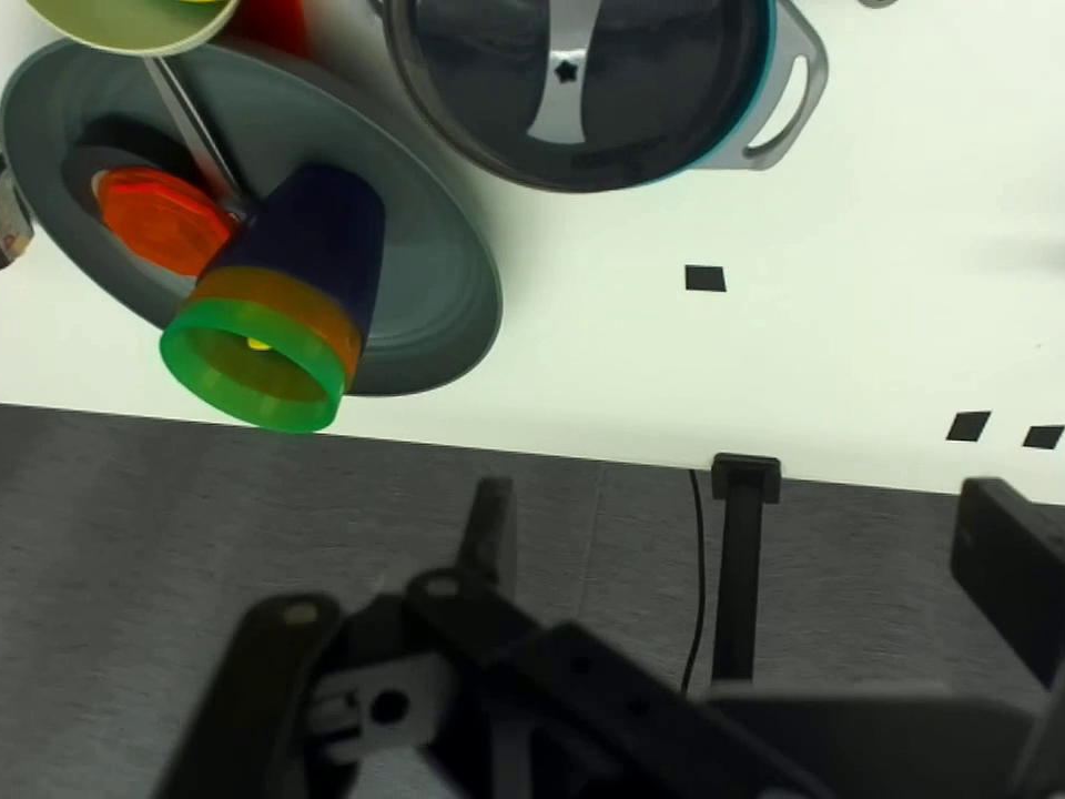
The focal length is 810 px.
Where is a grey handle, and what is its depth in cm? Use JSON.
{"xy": [799, 42], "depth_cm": 24.0}
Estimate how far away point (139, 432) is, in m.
1.138
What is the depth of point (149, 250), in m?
0.421
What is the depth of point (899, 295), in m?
0.416
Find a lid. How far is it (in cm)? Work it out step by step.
Position in the image: (582, 92)
Edge pixels: (413, 95), (753, 95)
Span in the image = 753 - 413 = 340 px
Physical span ≈ 10.8 cm
Distance = focal length * physical span / span in the image = 810 * 10.8 / 340 = 25.7 cm
